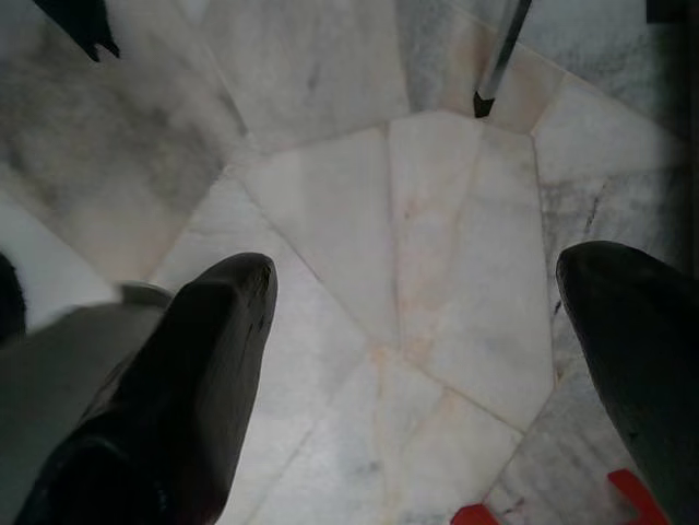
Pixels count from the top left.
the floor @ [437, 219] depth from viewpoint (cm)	68
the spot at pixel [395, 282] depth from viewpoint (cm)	68
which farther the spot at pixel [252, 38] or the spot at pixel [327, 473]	spot at pixel [327, 473]
